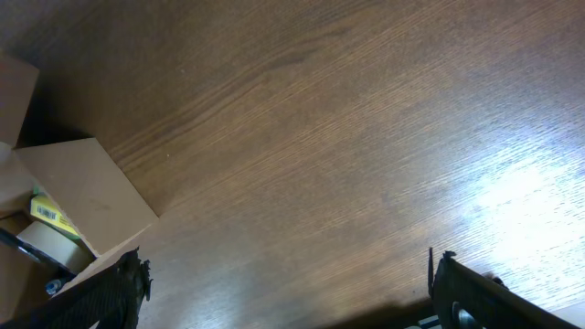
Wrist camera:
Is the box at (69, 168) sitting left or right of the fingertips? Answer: left
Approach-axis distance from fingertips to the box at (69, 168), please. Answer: 21.8 centimetres ahead.
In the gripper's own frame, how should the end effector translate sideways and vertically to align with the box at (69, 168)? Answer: Go 24.3 centimetres left and 6.8 centimetres down.
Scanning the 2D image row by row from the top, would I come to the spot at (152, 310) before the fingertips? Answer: No.
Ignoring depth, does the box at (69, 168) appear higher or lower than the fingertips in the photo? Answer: In the photo, the box at (69, 168) appears higher than the fingertips.
